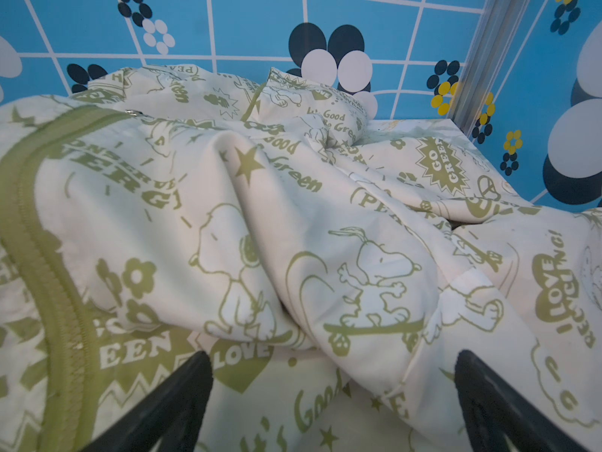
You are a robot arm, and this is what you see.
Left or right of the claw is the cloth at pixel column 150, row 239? left
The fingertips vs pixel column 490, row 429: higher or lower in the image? higher
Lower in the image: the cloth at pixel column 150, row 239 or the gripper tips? the gripper tips
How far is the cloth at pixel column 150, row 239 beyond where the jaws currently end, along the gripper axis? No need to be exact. 2 centimeters
